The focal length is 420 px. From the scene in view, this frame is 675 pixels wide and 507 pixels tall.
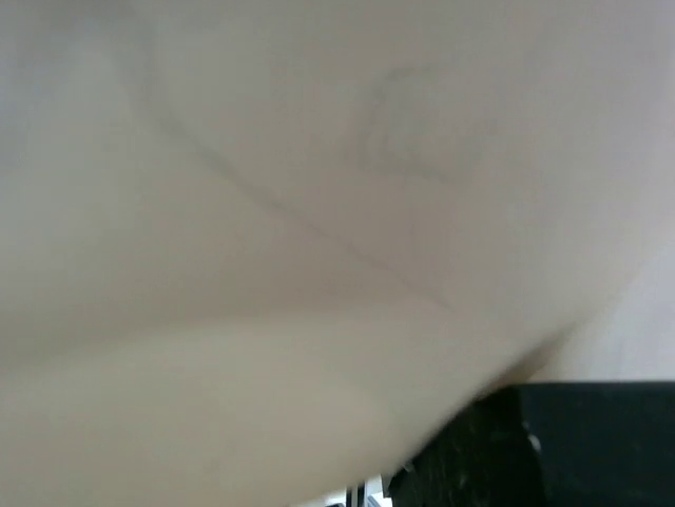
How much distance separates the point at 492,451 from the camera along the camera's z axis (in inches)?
1.49

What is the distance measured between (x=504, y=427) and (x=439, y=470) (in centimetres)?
2.5

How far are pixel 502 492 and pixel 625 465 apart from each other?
0.41 inches

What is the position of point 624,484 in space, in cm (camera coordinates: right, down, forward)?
(2.0, 1.6, 2.9)

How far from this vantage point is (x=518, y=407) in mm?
33

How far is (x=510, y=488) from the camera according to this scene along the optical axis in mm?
34

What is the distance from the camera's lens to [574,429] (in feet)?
0.104

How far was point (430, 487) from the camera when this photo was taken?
0.197 ft

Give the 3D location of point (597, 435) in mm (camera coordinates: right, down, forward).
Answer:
(20, 14, 31)

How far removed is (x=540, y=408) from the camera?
0.033 m

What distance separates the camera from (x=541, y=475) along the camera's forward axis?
30mm

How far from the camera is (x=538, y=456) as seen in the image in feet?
0.101

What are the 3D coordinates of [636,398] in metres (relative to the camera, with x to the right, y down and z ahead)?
(0.024, 0.011, 0.033)

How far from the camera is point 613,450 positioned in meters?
0.031
